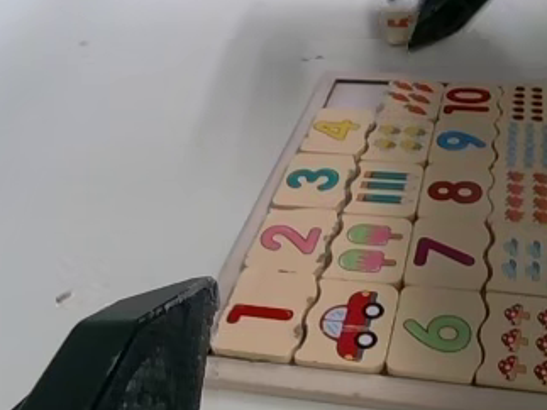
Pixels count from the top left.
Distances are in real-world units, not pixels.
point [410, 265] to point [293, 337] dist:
5 centimeters.
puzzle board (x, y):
[415, 400]
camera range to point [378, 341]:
20 centimeters.
